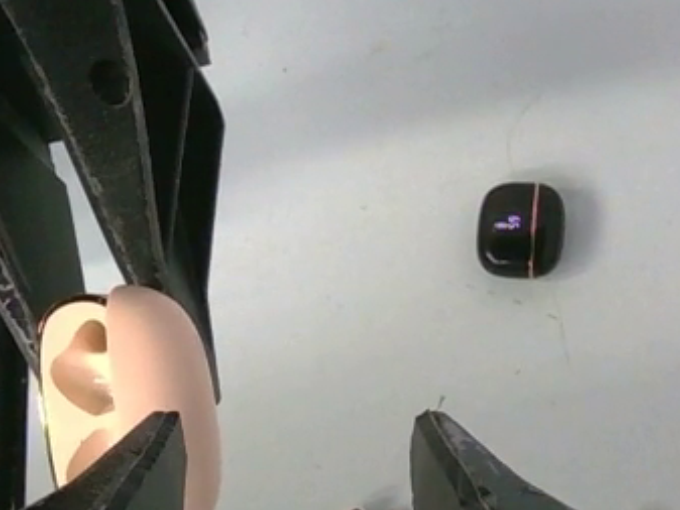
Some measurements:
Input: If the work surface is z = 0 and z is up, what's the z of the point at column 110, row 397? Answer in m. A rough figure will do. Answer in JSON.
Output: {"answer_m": 0.29}
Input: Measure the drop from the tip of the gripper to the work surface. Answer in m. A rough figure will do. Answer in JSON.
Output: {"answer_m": 0.30}
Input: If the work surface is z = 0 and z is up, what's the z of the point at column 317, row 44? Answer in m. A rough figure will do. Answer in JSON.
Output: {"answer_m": 0.00}
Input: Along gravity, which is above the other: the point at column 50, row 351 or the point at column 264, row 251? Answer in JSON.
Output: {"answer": "point at column 50, row 351"}
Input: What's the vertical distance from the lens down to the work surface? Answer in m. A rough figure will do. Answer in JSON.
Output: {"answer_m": 0.44}
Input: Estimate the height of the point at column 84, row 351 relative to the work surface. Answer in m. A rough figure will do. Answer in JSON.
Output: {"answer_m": 0.29}
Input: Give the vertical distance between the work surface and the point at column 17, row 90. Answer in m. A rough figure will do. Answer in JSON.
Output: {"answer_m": 0.30}
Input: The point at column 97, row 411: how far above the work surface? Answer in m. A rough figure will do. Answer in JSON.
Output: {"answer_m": 0.29}
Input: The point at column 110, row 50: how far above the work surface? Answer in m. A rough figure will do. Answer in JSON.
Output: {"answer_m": 0.33}
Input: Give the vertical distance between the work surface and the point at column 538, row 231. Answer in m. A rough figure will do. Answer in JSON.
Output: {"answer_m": 0.02}
